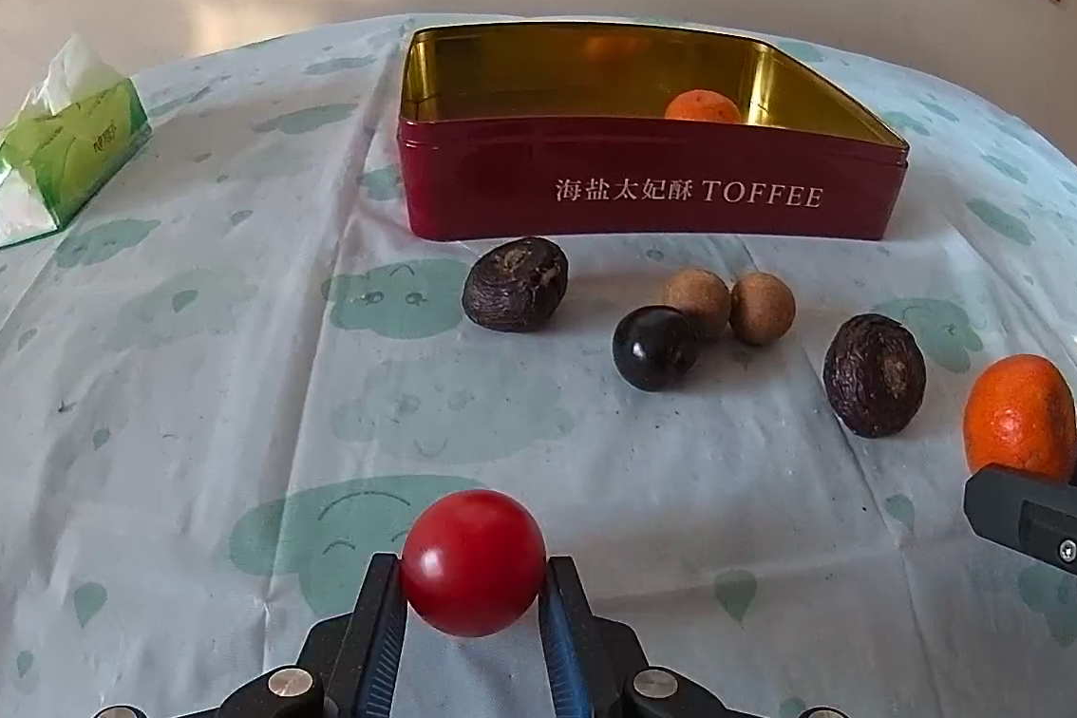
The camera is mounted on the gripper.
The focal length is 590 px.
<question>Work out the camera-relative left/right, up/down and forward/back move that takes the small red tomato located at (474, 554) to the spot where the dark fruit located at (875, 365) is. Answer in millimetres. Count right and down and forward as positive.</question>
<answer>[121, -41, 40]</answer>
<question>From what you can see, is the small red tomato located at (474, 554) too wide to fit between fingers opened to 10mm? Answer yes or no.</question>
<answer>Yes.</answer>
